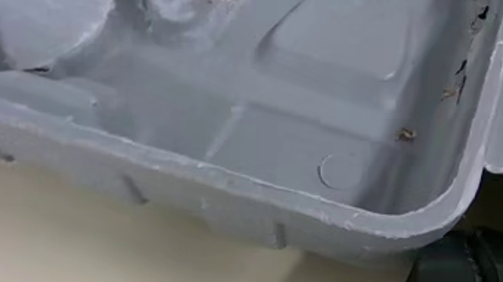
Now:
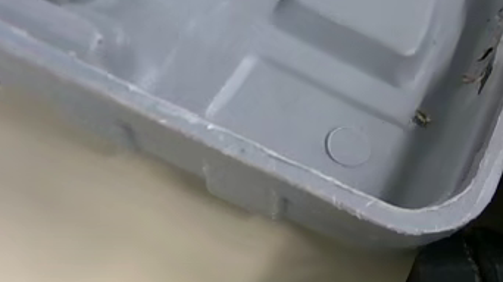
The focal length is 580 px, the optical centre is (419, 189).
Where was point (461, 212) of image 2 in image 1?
moved
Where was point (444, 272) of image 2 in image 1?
on the gripper
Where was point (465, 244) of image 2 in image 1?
on the gripper
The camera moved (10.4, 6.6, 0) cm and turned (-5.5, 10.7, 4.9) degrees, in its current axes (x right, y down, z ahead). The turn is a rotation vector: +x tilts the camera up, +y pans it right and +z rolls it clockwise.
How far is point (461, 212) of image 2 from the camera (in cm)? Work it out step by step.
In image 1: it moved, so can't triangulate
Estimated depth ~ 7.7 cm
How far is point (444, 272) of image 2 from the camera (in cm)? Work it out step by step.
In image 1: it moves with the camera, so can't triangulate
Estimated depth ~ 7.4 cm
